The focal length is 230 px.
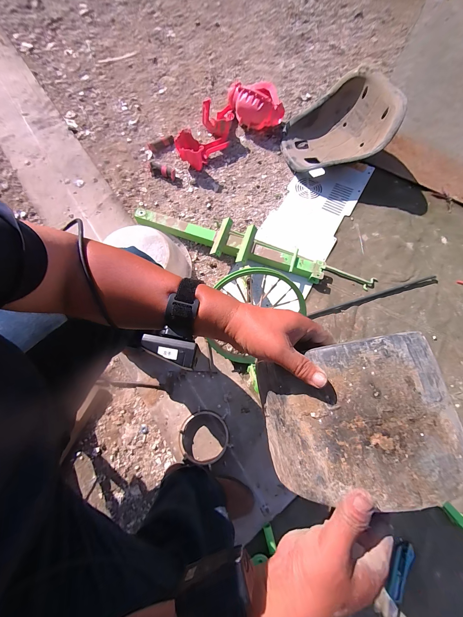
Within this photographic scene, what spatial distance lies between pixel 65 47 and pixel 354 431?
2099mm

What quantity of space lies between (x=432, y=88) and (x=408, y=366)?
1634 mm

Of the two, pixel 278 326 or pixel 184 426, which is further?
pixel 184 426

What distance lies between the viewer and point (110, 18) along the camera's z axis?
1.288 meters

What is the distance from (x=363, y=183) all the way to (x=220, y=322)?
1061 mm

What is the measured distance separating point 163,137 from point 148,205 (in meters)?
0.382

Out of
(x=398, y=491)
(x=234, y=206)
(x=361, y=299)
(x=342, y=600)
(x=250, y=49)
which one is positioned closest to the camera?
(x=342, y=600)

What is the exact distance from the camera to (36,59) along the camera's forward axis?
1216 millimetres

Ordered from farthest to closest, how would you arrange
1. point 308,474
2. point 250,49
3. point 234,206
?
1. point 250,49
2. point 234,206
3. point 308,474

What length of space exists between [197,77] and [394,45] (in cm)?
105.5

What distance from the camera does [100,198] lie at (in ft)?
3.142

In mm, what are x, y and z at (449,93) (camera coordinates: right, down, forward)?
(1055, -1039, 1117)

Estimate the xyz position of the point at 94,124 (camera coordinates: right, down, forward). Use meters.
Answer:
(-0.644, -0.867, 1.087)

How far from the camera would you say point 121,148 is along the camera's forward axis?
3.491ft

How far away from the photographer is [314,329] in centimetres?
28.2

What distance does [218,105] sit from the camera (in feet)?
3.544

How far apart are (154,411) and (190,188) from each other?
0.891 metres

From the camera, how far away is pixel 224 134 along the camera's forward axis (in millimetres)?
1013

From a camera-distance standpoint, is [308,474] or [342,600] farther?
[308,474]

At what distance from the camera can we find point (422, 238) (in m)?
0.933

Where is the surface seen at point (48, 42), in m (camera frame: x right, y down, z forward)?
(-0.997, -1.453, 1.259)

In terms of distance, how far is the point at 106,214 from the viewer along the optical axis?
953mm

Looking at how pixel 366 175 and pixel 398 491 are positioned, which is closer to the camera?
pixel 398 491
